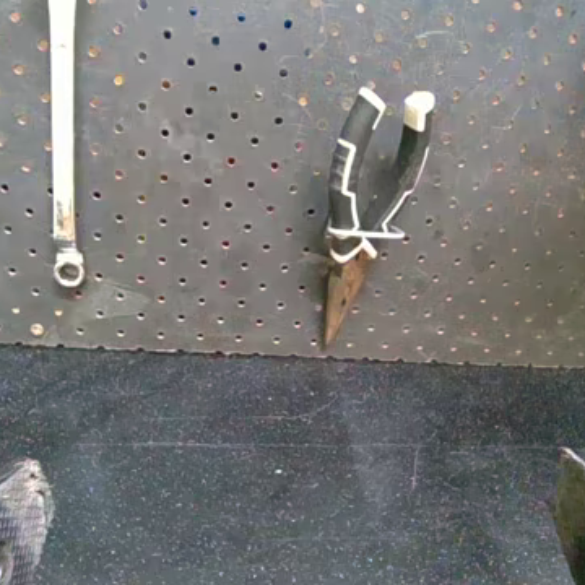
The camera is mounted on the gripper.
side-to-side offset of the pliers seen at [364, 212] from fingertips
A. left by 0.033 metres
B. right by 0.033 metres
B. right by 0.033 metres
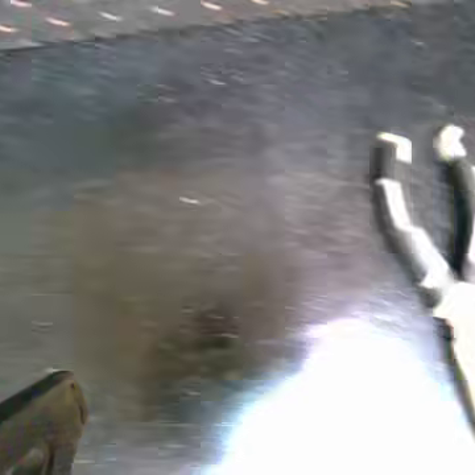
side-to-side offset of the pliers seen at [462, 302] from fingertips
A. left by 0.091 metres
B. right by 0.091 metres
B. right by 0.091 metres
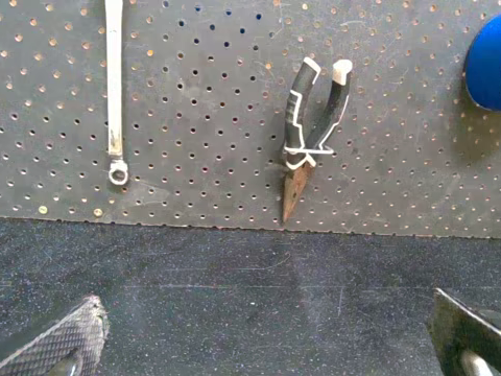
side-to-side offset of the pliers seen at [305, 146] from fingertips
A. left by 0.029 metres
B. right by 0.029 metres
B. right by 0.029 metres
